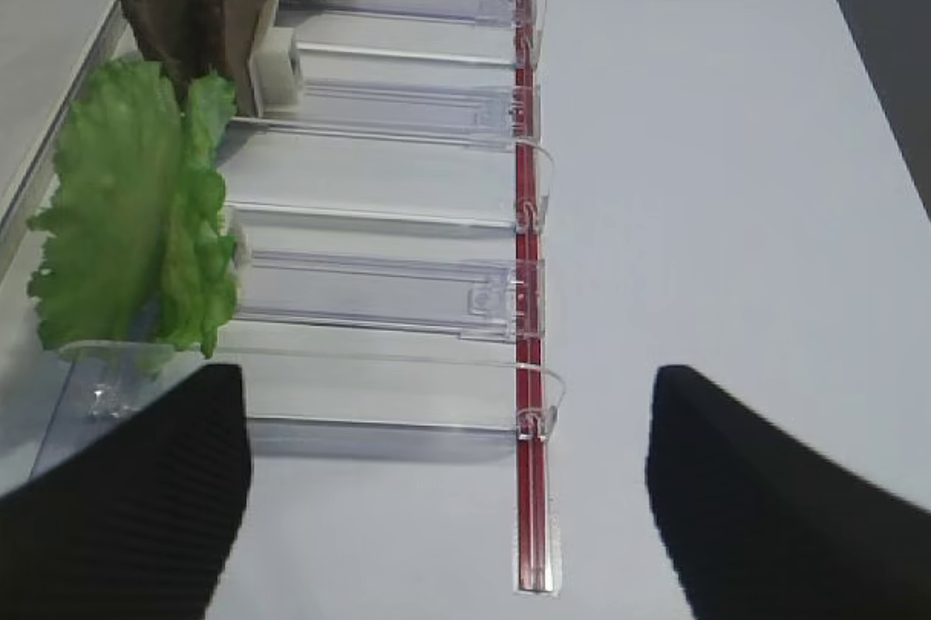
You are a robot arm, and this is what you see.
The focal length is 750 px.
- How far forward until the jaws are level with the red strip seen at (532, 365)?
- 0.17 m
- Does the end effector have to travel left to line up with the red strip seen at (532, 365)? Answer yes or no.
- no
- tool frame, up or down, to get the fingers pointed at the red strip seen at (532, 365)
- down
